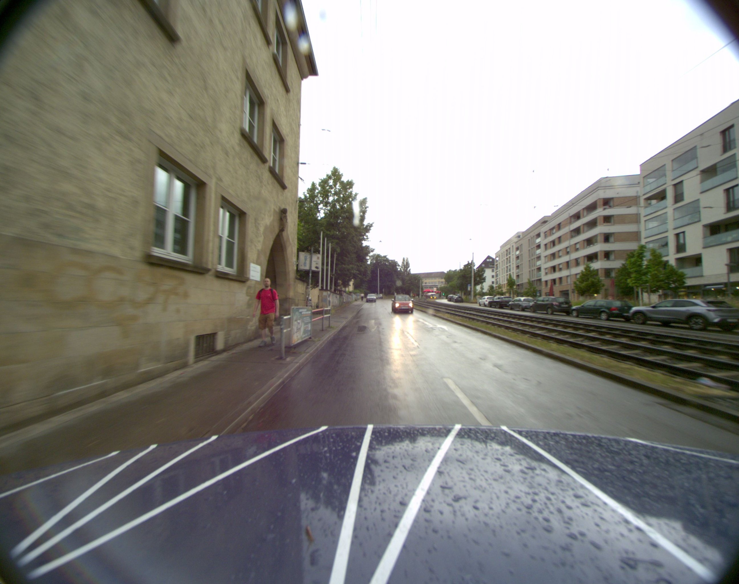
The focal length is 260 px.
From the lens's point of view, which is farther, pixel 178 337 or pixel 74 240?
pixel 178 337

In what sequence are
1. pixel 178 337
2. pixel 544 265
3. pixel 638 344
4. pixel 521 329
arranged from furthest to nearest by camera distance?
1. pixel 544 265
2. pixel 521 329
3. pixel 638 344
4. pixel 178 337

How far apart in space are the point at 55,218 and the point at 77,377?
183 centimetres

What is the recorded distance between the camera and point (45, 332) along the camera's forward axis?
2.76 meters

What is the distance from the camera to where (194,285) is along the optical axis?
5.06 meters

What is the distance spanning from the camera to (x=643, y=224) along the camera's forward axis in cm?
3398

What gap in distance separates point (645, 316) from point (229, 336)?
69.7 ft

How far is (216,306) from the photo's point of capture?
577 centimetres

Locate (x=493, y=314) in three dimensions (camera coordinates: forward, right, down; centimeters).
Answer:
(2032, 957, 151)

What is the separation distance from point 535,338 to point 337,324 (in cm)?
909

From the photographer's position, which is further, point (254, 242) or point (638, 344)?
point (638, 344)

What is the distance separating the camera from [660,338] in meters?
9.70

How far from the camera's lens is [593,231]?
145 ft

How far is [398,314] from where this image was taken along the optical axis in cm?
2042

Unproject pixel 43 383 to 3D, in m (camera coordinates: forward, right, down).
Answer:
(2.75, -3.48, 0.93)

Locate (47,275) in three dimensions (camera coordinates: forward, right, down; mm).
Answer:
(2780, -3466, -207)

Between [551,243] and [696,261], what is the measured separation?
3100 cm

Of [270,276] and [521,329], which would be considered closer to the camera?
[270,276]

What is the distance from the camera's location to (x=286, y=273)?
34.5 ft

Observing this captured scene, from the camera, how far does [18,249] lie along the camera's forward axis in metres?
2.55

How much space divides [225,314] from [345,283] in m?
26.8

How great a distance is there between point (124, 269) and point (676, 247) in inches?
1837

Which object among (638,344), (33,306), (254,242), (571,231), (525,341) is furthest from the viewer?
(571,231)
